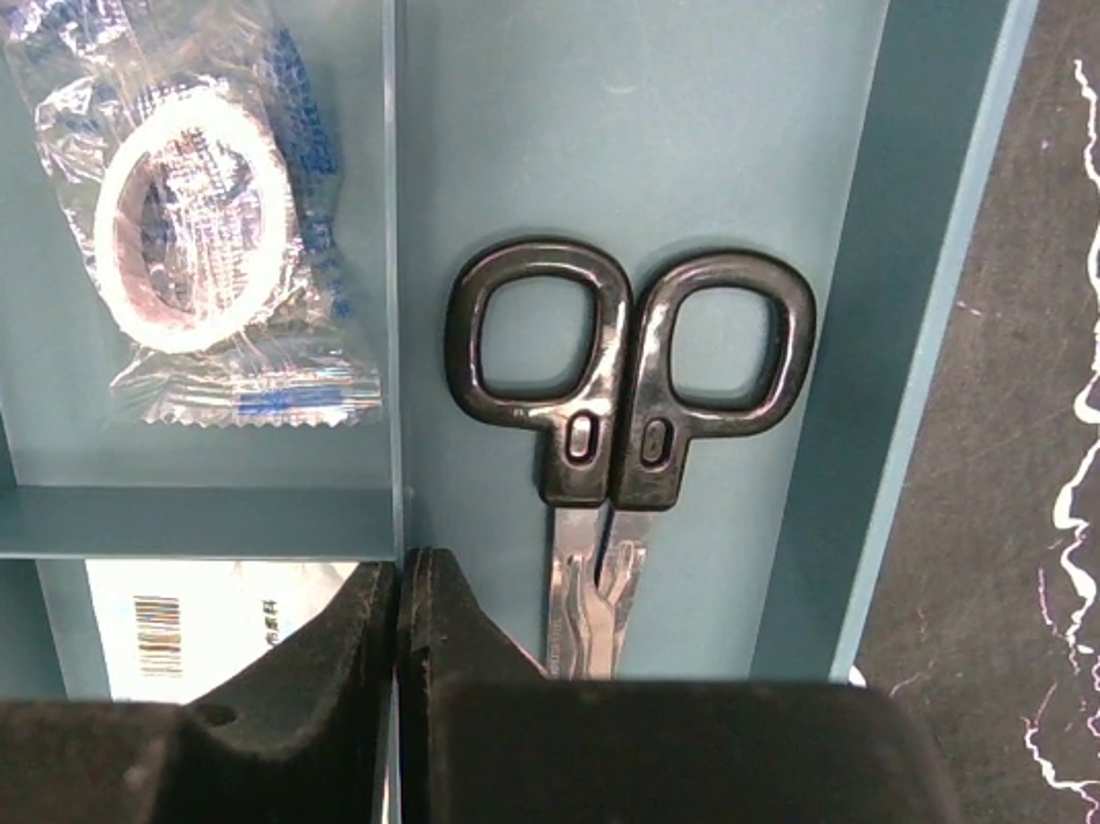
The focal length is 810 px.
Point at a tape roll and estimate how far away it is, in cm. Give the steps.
Location: (229, 134)
Endpoints: (195, 91), (195, 350)
Apparent size = 350 - 91 = 259 px
Actual size ≈ 3.9 cm
Distance from the camera = focal length * actual size / apparent size = 810 * 3.9 / 259 = 12.2 cm
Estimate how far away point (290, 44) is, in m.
0.121
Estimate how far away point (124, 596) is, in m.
0.160
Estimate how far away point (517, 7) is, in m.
0.122
